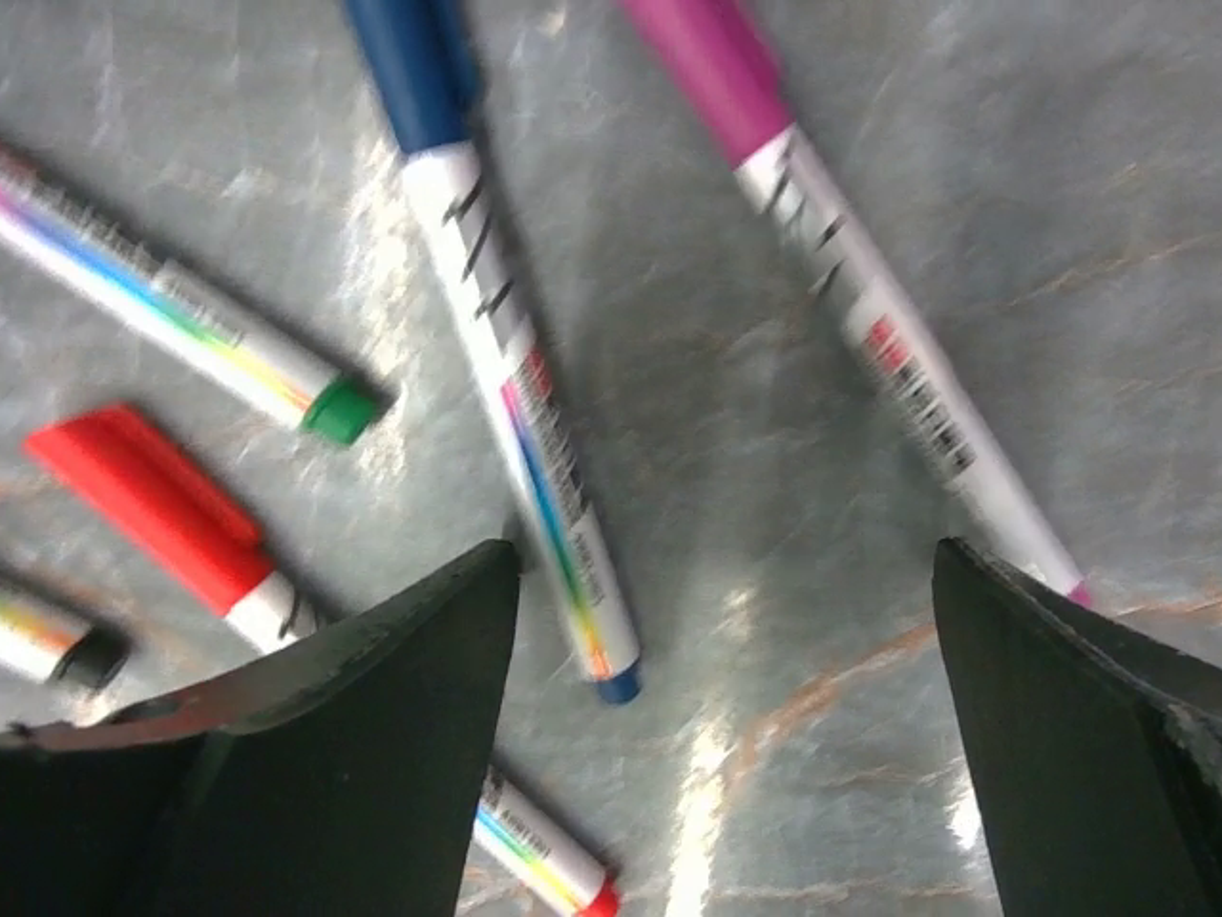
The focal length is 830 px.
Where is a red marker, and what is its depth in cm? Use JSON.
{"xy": [105, 453], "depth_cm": 13.6}
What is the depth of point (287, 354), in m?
0.13
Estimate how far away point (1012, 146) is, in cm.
12.9
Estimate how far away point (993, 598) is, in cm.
11.5
